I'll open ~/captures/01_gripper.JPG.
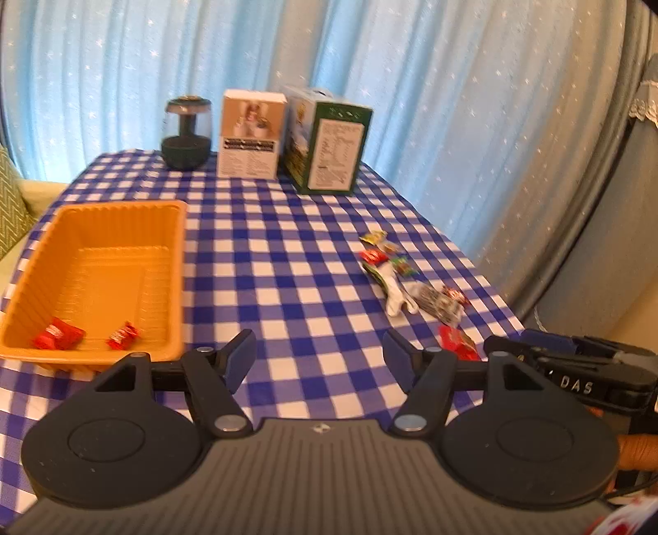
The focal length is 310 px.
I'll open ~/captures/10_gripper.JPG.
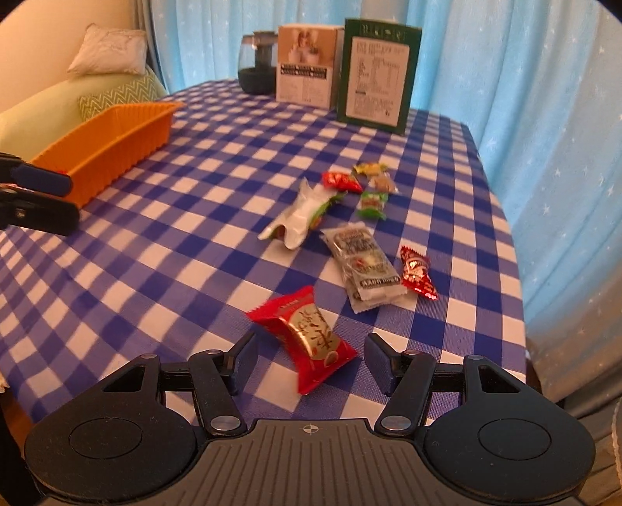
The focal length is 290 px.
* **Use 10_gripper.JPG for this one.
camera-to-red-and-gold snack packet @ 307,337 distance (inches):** 6.8
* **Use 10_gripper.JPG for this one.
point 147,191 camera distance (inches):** 12.9
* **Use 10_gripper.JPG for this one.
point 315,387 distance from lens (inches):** 7.1
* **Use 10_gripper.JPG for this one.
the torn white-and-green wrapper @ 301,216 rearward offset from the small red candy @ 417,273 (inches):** 1.4
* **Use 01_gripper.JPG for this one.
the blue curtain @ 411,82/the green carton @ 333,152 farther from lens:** blue curtain
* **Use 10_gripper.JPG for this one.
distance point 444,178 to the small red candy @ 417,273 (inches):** 8.6
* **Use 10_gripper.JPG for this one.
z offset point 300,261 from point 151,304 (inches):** 1.6
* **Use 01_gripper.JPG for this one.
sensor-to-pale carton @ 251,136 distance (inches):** 24.0
